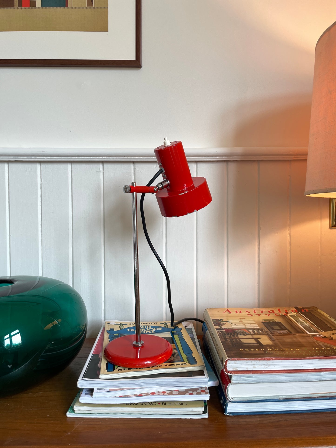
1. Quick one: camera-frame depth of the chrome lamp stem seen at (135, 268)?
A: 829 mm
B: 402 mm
A
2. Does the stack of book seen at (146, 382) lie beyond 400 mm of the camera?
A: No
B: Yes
B
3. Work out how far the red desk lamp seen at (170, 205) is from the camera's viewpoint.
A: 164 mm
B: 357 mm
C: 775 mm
C
